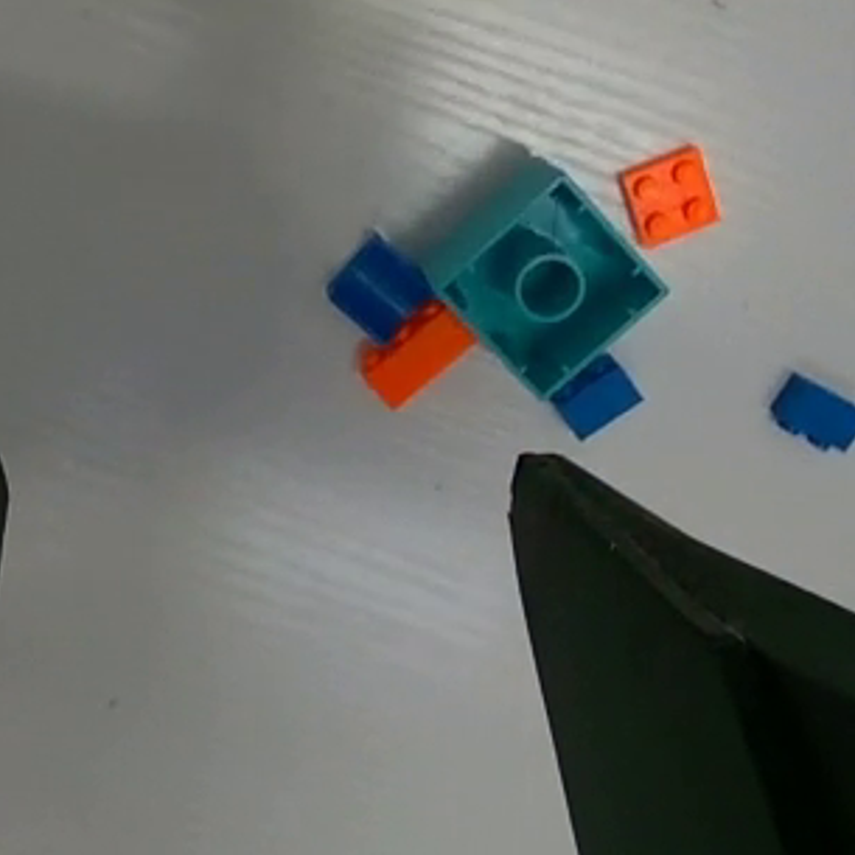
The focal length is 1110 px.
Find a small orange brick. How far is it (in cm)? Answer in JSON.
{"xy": [668, 194], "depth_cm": 21.7}
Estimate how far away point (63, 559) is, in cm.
24.0
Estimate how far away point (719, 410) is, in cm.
23.3
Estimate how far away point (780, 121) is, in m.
0.215
